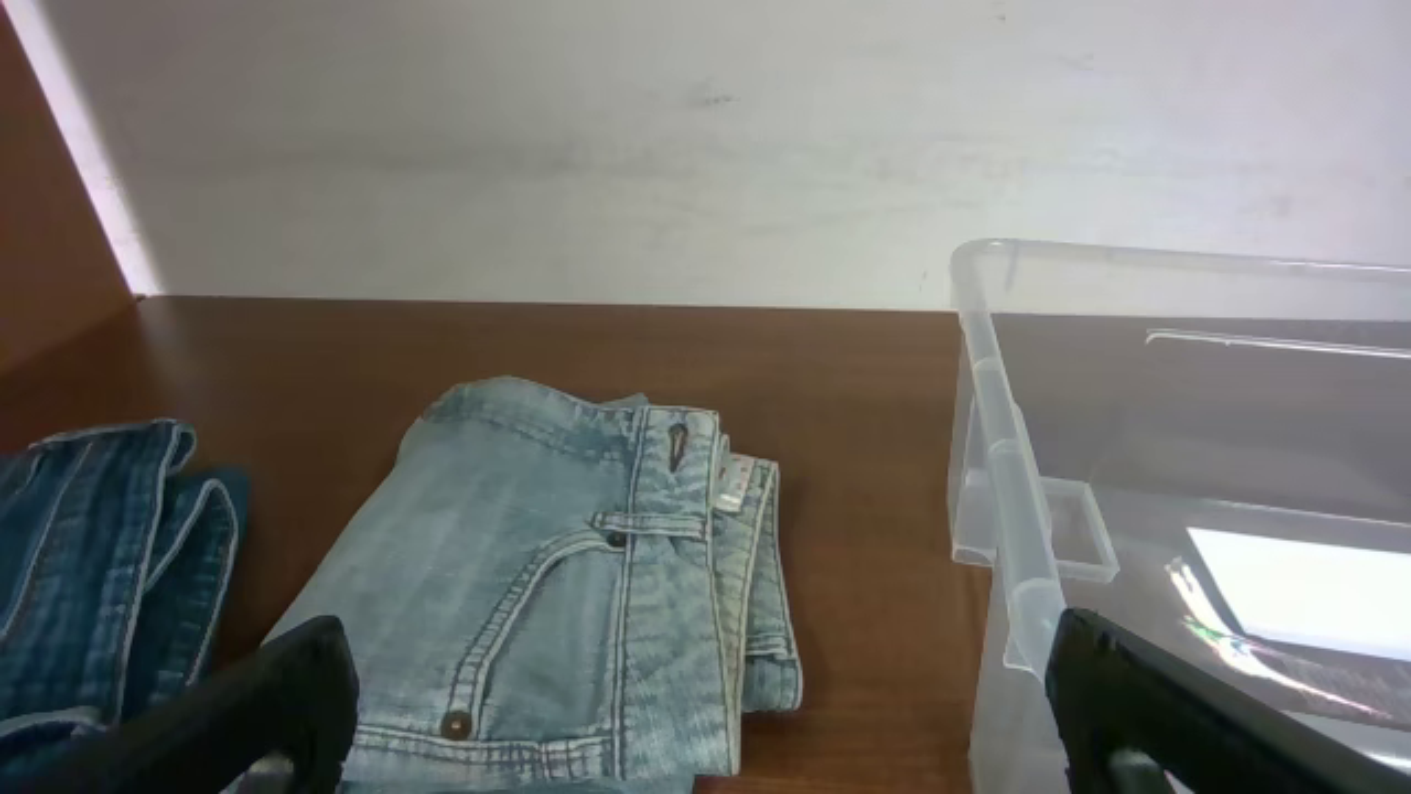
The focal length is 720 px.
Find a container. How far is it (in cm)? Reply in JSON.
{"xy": [1182, 437], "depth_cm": 38.2}
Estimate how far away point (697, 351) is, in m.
0.560
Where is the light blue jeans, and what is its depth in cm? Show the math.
Location: (545, 585)
Edges: (310, 583), (782, 587)
Size in the image = √((782 - 310)² + (587 - 583)²) = 472 px
Real size ≈ 19.6 cm
Depth = focal length × real size / size in the image = 720 × 19.6 / 472 = 29.9 cm
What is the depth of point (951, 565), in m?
0.353
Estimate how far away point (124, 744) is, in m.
0.062
